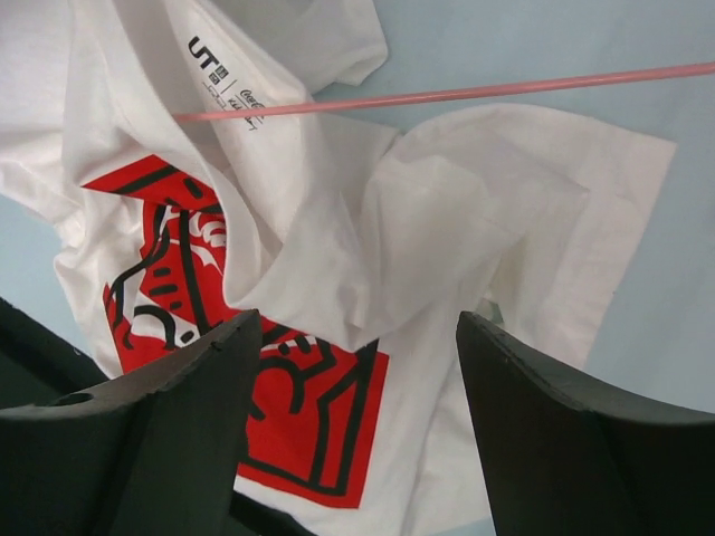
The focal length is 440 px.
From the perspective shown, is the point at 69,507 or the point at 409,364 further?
the point at 409,364

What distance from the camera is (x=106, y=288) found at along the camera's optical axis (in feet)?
1.081

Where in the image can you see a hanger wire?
[447,94]

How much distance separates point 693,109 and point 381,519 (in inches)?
12.61

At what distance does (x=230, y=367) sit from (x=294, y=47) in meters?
0.265

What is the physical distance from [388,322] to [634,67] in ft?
0.735

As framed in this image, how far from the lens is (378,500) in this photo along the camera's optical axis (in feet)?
0.875

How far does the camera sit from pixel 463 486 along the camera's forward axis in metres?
0.290

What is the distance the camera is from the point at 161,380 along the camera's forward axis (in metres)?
0.087

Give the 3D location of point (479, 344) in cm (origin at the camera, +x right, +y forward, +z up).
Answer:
(3.3, 12.2, -2.0)

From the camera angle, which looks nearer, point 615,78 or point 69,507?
point 69,507

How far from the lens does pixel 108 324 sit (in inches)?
12.68

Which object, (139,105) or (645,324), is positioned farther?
(645,324)

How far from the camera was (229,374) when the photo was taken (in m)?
0.114

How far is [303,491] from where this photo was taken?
0.878 feet

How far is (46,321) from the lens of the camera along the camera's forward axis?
1.213 feet

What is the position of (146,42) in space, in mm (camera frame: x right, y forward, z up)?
(-104, 208, 110)

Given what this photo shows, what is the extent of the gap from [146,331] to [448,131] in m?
0.249
